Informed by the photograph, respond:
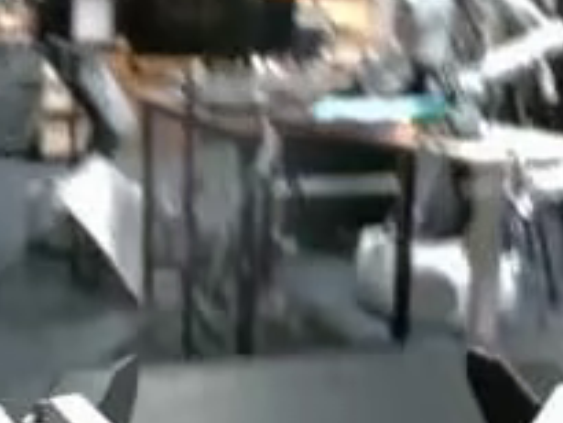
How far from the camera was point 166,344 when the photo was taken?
2.921 metres

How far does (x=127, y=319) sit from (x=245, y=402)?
255.1 cm

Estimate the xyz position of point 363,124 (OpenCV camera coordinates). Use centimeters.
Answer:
(18.8, -20.1, 207.8)

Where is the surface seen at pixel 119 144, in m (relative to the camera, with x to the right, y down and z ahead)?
(-0.738, -0.308, 4.083)

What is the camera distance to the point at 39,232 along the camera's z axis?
12.451ft

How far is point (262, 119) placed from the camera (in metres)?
2.409

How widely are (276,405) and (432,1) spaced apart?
8.362ft

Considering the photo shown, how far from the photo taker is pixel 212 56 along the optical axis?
2.290 meters

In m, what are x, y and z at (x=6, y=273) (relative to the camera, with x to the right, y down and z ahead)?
(-1.098, 0.243, 3.608)

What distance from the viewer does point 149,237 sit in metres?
3.452

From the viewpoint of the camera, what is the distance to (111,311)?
10.520 ft

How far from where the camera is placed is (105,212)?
336.3 centimetres

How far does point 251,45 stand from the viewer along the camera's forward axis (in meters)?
2.266

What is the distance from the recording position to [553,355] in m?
0.735
